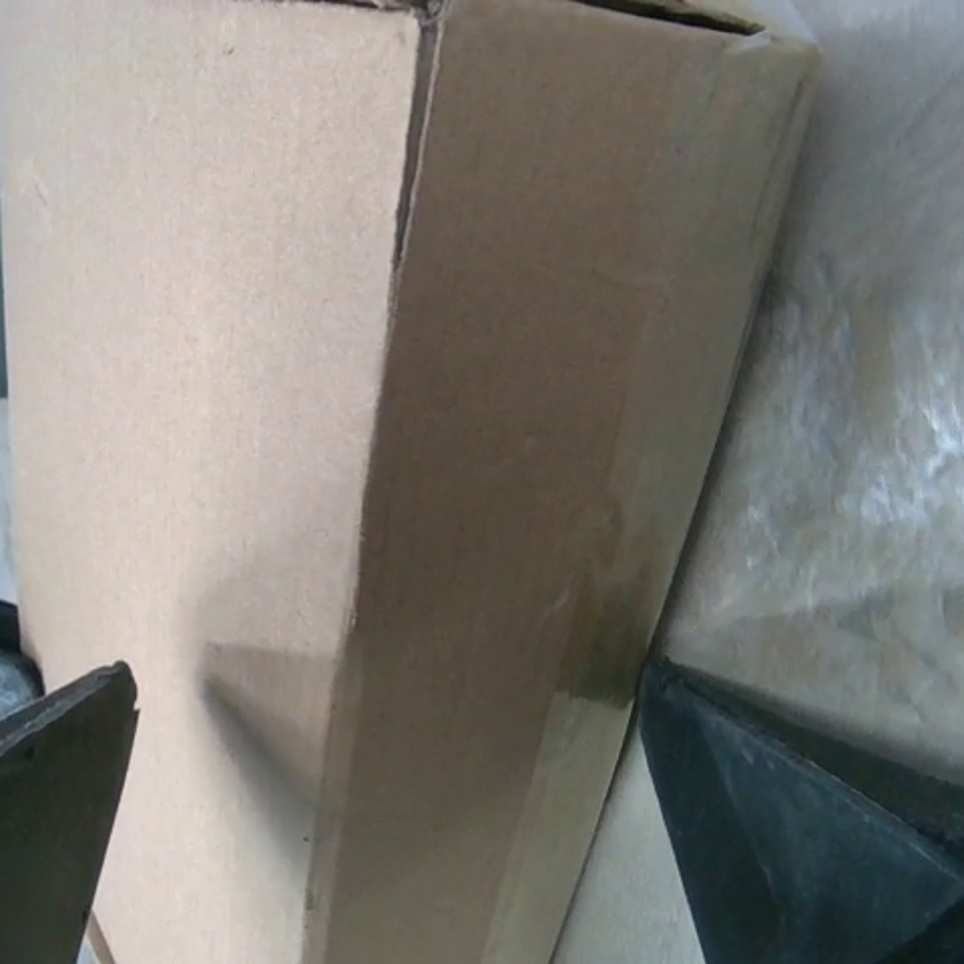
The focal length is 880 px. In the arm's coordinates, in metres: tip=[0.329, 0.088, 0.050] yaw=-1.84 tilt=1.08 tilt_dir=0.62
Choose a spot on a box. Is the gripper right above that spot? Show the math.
Box: pixel (392, 221)
Where the gripper would land: (388, 648)
Gap right in the picture ≈ 0.036 m
Gap up in the picture ≈ 0.066 m
Picture right, in the arm's axes = (cos(yaw), sin(yaw)) = (cos(-1.84), sin(-1.84)) = (-0.266, -0.964)
Picture up, in the arm's axes = (-sin(yaw), cos(yaw)) = (0.964, -0.266)
Move = gap right * picture right + gap up * picture up = 0.036 * (-0.266, -0.964) + 0.066 * (0.964, -0.266) = (0.054, -0.052) m
Target = tip + move = (0.329, 0.088) + (0.054, -0.052) = (0.383, 0.036) m
Length of the move = sqrt(0.054^2 + (-0.052)^2) = 0.075 m
Lined up (within 0.02 m)? 0.075 >= 0.02, so no
